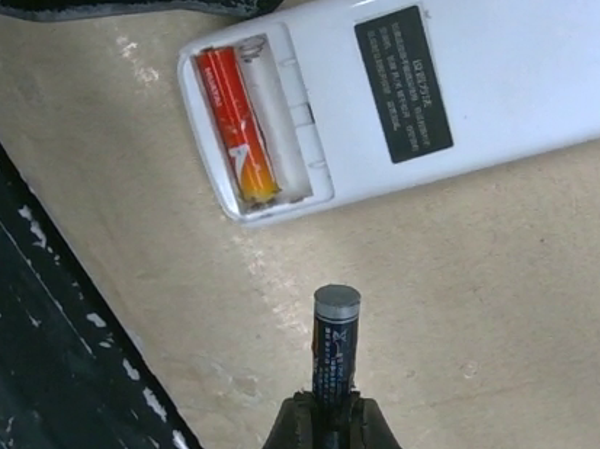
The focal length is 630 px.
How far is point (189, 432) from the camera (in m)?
0.224
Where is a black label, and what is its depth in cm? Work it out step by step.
Position in the image: (392, 44)
Opposite edges: (385, 15), (425, 153)
Size in the image = sqrt((425 - 385)^2 + (153 - 15)^2) = 144 px
Actual size: about 3.6 cm
Depth = focal length * actual size / size in the image = 630 * 3.6 / 144 = 15.8 cm
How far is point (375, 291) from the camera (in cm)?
20.2
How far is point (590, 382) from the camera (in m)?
0.208
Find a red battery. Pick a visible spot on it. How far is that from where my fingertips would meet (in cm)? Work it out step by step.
Where the fingertips would meet: at (334, 390), depth: about 14.8 cm
Red battery: at (217, 60), depth: about 17.0 cm
Forward = object depth - fingertip depth = 17.0 - 14.8 = 2.2 cm
Right of the fingertips: about -3.2 cm
Down from the fingertips: about -8.5 cm
Distance = sqrt(forward^2 + right^2 + down^2) = sqrt(2.2^2 + (-3.2)^2 + (-8.5)^2) = 9.3 cm
